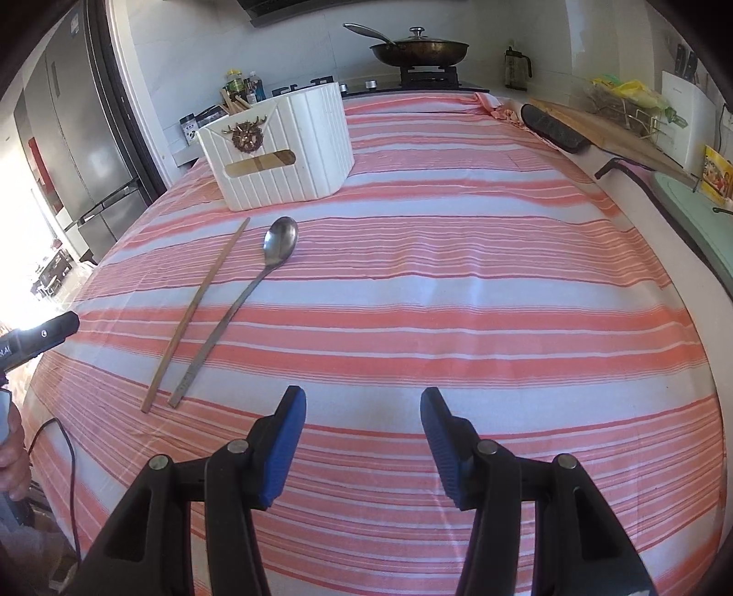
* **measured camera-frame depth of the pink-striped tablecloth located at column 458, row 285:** 0.179 meters
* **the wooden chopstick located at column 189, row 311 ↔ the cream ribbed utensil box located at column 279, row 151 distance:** 0.181 meters
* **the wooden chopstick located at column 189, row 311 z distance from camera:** 0.205 meters
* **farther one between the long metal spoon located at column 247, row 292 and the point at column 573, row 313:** The long metal spoon located at column 247, row 292
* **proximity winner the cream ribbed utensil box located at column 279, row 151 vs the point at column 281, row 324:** The point at column 281, row 324
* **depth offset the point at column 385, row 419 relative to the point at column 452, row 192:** -0.124 meters
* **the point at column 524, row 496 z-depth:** 0.060 meters
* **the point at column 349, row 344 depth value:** 0.164 meters
